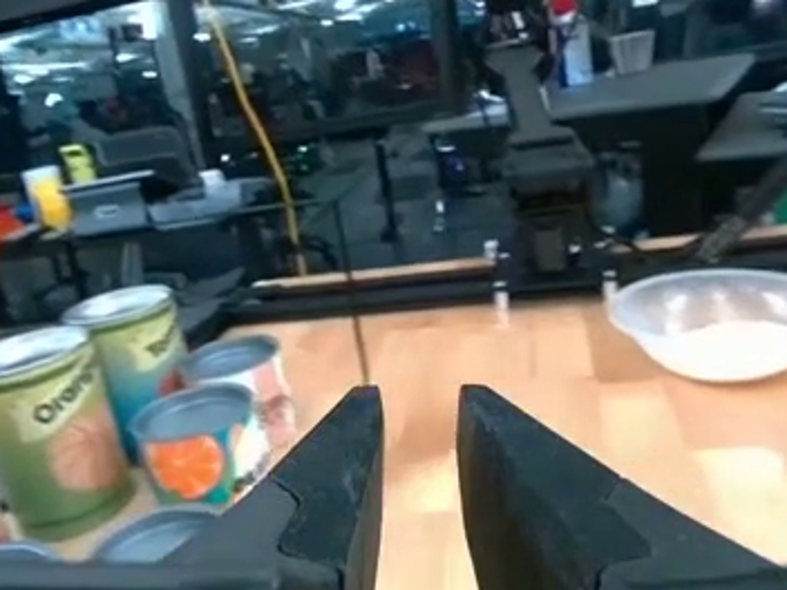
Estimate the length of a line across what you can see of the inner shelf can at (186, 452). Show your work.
Real span ≈ 5.7 cm
Endpoints: (145, 467), (257, 429)
Span in the image = √((257 − 145)² + (467 − 429)²) = 118 px
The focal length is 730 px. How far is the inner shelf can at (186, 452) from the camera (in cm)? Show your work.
Depth = focal length × real span ÷ span in the image = 730 × 5.7 ÷ 118 = 35.3 cm
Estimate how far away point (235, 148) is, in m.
3.698
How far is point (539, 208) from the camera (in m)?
0.731
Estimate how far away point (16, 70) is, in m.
3.721
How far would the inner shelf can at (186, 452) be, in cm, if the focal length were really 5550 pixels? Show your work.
Depth = focal length × real span ÷ span in the image = 5550 × 5.7 ÷ 118 = 268.1 cm
